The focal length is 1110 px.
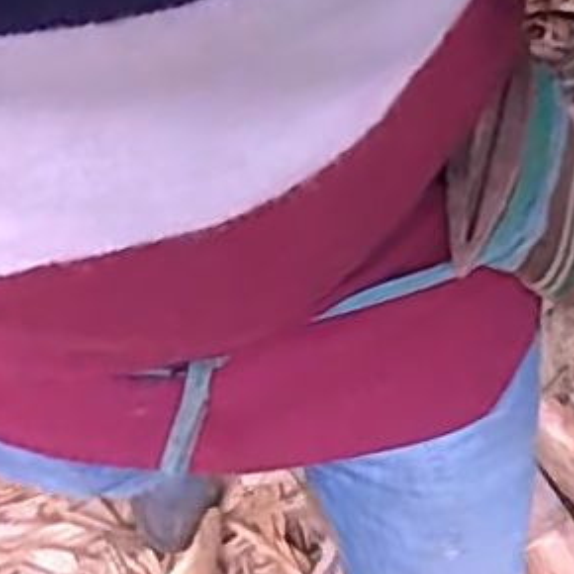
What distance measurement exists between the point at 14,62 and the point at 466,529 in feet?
1.616

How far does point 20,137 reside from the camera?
26.1cm

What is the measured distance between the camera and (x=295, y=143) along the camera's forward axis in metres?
0.295

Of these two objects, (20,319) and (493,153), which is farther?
(493,153)

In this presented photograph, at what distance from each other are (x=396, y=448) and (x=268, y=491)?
0.724 metres

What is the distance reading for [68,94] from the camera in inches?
9.51

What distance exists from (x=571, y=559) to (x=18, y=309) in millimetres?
1017

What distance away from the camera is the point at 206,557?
121.4 cm

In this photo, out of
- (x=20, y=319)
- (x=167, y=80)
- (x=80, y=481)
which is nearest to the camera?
(x=167, y=80)

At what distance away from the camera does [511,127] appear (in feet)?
1.518

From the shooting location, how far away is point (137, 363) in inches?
16.32

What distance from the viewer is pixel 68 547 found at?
1245mm

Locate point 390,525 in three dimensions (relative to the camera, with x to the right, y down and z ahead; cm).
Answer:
(6.3, 14.4, 65.7)

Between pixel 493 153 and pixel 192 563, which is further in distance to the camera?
pixel 192 563

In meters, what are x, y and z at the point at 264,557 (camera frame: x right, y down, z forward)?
(-0.026, 0.309, 1.249)

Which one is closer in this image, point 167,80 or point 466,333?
point 167,80

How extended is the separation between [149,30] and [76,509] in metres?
1.103

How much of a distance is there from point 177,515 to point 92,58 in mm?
1075

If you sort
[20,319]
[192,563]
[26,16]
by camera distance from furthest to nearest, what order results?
[192,563]
[20,319]
[26,16]

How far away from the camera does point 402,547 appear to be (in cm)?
66.7

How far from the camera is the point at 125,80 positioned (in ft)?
0.775

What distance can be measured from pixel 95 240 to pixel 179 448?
7.84 inches

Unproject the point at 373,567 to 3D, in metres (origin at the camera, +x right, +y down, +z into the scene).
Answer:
(0.056, 0.183, 0.709)
